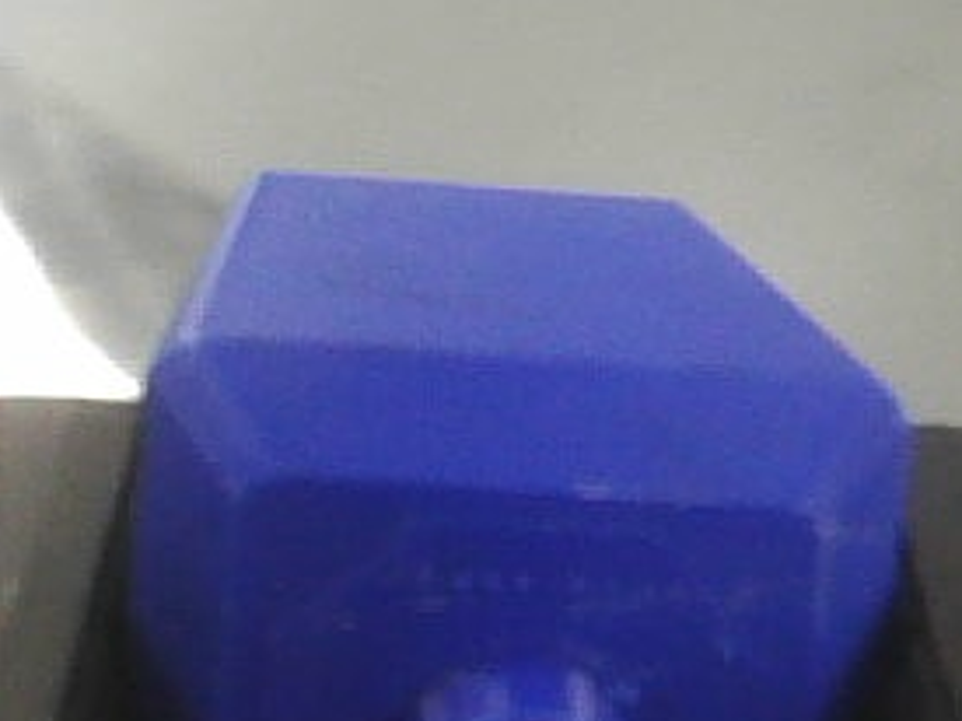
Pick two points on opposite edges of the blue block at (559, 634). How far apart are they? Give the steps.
Actual size ≈ 4.0 cm
Opposite edges: (132, 616), (866, 648)
Size in pixels = √((866 − 132)² + (648 − 616)²) = 735 px
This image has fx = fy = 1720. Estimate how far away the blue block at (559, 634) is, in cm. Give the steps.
Depth = focal length × actual size / size in pixels = 1720 × 4.0 / 735 = 9.4 cm
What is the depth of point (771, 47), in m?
1.812
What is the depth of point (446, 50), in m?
1.753
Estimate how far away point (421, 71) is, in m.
1.721
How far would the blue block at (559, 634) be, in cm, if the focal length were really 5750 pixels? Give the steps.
Depth = focal length × actual size / size in pixels = 5750 × 4.0 / 735 = 31.3 cm
